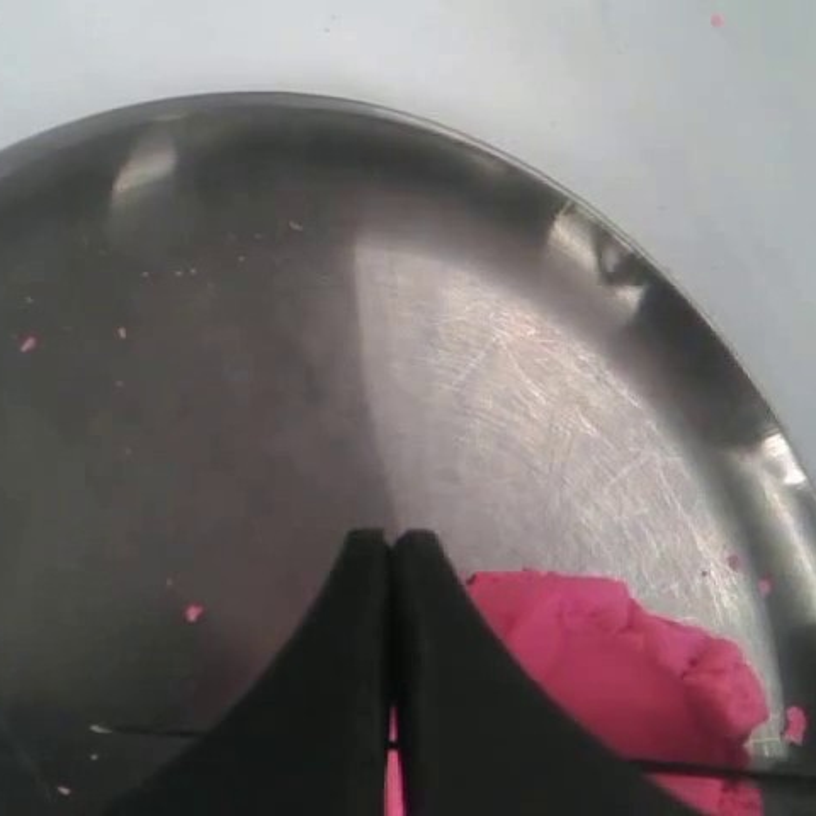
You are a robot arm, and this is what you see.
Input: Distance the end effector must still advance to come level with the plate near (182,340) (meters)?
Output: 0.041
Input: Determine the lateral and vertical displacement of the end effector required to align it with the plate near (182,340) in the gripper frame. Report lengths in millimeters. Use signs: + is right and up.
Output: -38, 24
